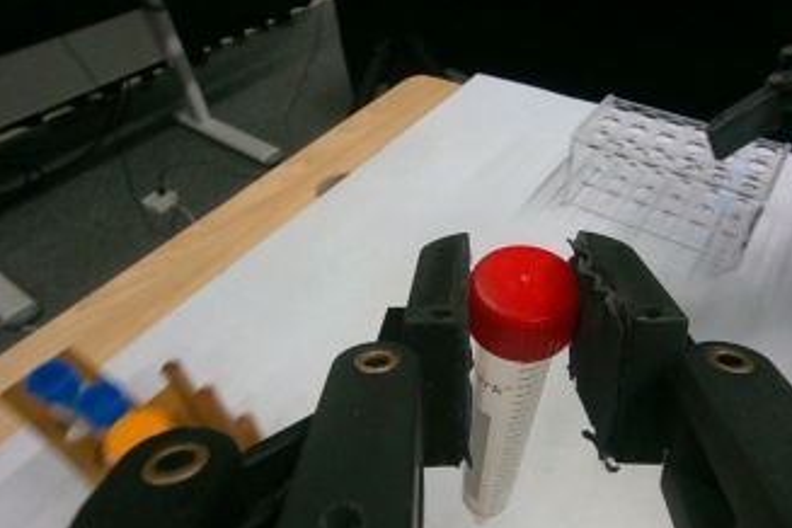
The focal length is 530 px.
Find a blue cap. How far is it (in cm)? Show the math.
Position in the image: (54, 381)
Opposite edges: (52, 362), (52, 403)
Span in the image = 403 - 362 = 41 px
True span ≈ 1.7 cm
Distance from the camera = focal length × true span / span in the image = 530 × 1.7 / 41 = 22.0 cm
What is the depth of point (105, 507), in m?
0.050
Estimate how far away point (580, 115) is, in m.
0.588
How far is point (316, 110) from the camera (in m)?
1.845
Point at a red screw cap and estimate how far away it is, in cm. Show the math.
Position in the image: (524, 296)
Opposite edges: (524, 245), (524, 362)
Span in the image = 362 - 245 = 117 px
True span ≈ 2.2 cm
Distance from the camera = focal length × true span / span in the image = 530 × 2.2 / 117 = 10.0 cm
